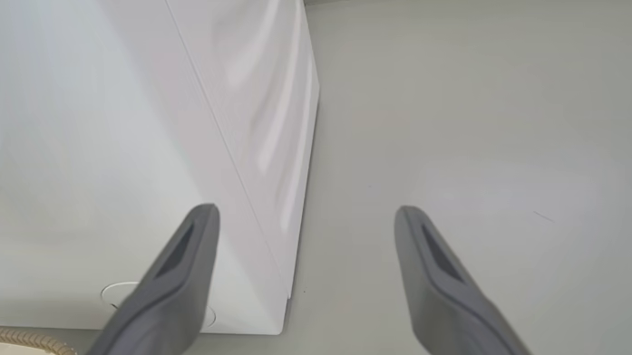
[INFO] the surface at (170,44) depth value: 9.7 inches
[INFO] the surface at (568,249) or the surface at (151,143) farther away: the surface at (568,249)
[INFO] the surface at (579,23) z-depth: 28.8 inches
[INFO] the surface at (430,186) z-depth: 22.0 inches
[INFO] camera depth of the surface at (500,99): 25.4 inches
